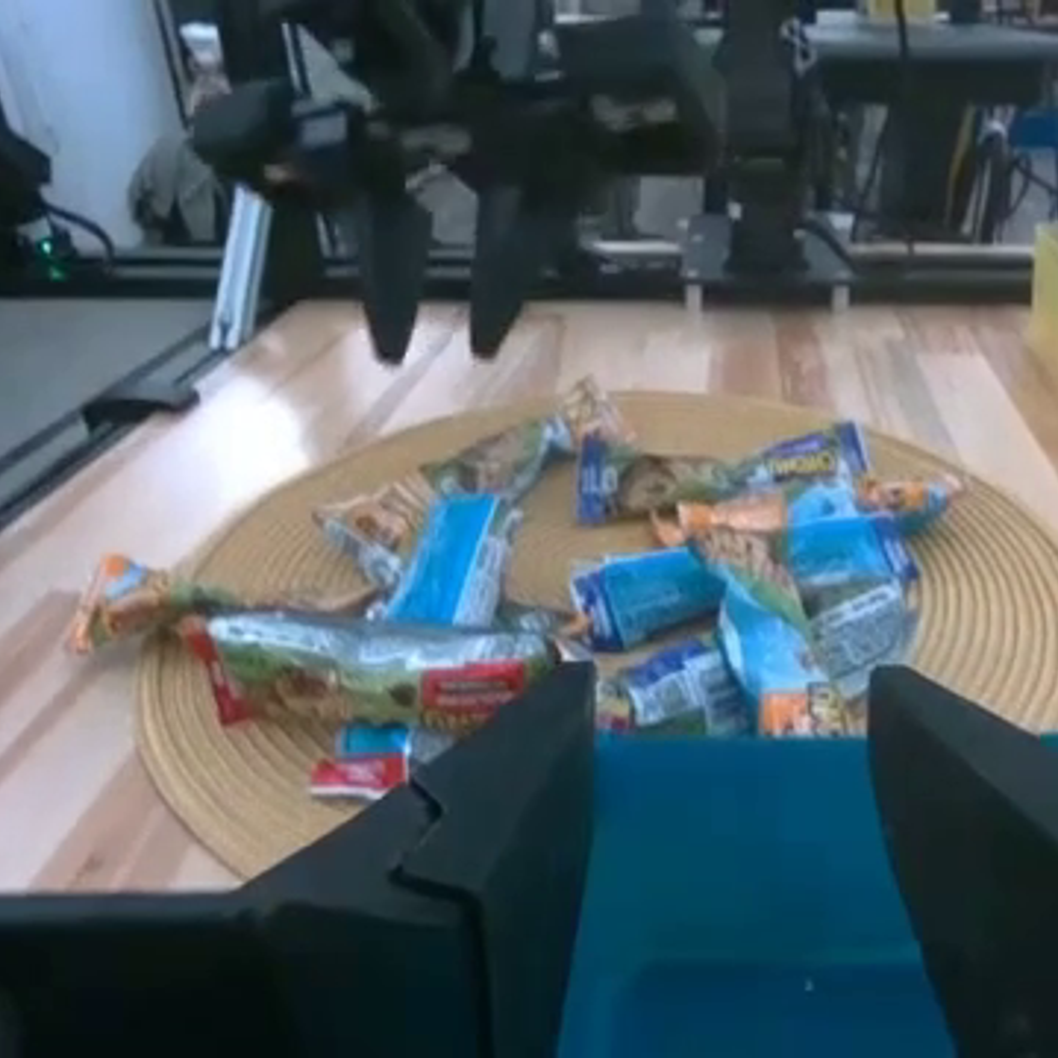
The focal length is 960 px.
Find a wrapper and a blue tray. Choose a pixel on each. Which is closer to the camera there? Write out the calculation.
Wrapper: pixel (298, 662), depth ≈ 29.0 cm
Blue tray: pixel (747, 956), depth ≈ 23.6 cm
Depths: 23.6 < 29.0
Answer: blue tray
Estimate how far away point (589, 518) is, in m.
0.431
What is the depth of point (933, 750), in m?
0.086
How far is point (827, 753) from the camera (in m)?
0.221
